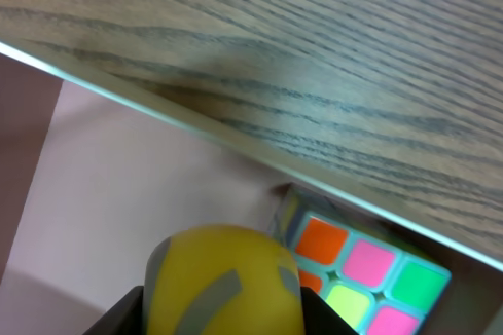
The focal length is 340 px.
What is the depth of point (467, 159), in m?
0.17
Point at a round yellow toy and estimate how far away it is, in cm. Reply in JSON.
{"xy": [224, 313], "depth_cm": 7.6}
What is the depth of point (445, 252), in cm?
12.6
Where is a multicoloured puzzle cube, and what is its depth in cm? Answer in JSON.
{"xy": [370, 273], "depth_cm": 12.1}
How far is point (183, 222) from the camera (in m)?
0.18
